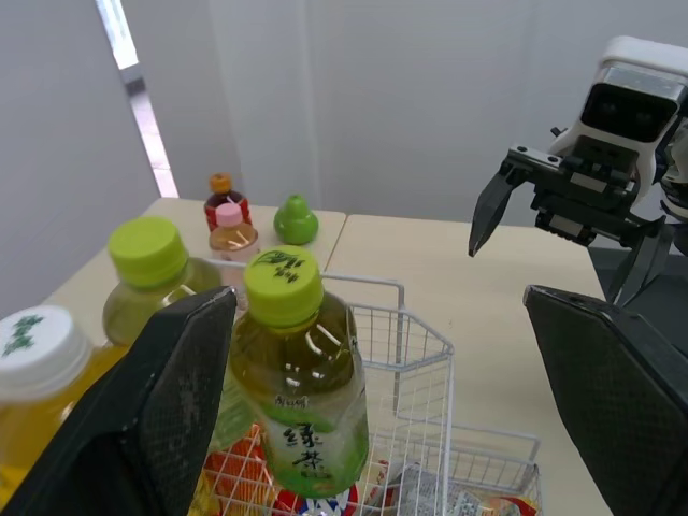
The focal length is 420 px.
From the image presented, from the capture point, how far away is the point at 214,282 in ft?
0.680

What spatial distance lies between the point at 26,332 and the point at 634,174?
0.286 metres

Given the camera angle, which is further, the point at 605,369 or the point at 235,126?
the point at 235,126

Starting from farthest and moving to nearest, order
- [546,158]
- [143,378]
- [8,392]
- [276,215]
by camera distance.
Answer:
1. [276,215]
2. [546,158]
3. [8,392]
4. [143,378]

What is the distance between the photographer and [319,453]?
0.615ft

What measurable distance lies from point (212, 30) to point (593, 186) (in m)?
0.746

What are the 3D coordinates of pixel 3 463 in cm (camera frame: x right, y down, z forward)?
(-11.8, 7.0, 14.4)

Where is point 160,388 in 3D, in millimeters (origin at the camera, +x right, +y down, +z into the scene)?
(-27, 19, 61)

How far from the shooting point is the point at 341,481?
20.8 centimetres

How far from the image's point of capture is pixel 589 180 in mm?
235

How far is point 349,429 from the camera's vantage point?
0.628 ft

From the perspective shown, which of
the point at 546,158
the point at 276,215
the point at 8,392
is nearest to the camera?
the point at 8,392

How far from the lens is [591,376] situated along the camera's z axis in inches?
2.97

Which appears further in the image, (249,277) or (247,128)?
(247,128)

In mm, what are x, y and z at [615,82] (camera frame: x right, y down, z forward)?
(125, -83, 196)

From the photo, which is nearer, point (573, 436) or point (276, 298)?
point (573, 436)

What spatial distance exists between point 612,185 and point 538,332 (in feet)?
0.578

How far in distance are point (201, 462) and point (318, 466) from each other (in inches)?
5.14

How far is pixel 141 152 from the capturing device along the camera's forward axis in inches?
35.51

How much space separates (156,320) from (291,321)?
0.281 ft

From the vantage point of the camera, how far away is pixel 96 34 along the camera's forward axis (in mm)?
785

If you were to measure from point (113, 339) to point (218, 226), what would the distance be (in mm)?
405

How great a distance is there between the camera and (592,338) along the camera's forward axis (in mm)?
75
